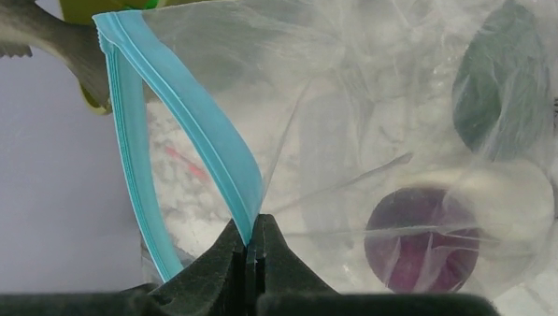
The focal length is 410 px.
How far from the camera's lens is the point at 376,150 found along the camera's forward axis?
1.072ft

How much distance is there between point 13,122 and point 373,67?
0.61 metres

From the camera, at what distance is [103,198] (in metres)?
0.78

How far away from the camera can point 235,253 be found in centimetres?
10.1

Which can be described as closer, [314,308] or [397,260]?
[314,308]

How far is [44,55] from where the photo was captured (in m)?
0.68

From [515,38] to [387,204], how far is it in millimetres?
148

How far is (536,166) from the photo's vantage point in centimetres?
28.5

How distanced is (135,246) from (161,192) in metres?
0.17

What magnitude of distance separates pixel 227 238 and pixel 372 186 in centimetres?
21.9

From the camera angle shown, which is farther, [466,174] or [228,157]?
[466,174]

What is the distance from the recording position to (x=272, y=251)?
0.333 ft

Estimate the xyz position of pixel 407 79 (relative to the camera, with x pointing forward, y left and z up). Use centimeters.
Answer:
(32.8, -10.3, 6.3)

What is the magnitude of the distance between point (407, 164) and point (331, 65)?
101 mm

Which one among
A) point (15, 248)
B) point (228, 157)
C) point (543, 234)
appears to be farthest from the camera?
point (15, 248)

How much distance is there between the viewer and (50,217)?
716 millimetres

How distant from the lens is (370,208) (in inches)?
11.98

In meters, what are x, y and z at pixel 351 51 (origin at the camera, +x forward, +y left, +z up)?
(0.339, -0.060, 0.087)

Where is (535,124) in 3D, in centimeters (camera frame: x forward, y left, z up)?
(28.5, -17.9, 2.3)

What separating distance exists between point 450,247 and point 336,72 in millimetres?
161

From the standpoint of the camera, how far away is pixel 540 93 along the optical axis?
282mm

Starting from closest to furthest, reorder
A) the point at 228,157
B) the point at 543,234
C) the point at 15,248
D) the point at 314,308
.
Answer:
the point at 314,308 → the point at 228,157 → the point at 543,234 → the point at 15,248
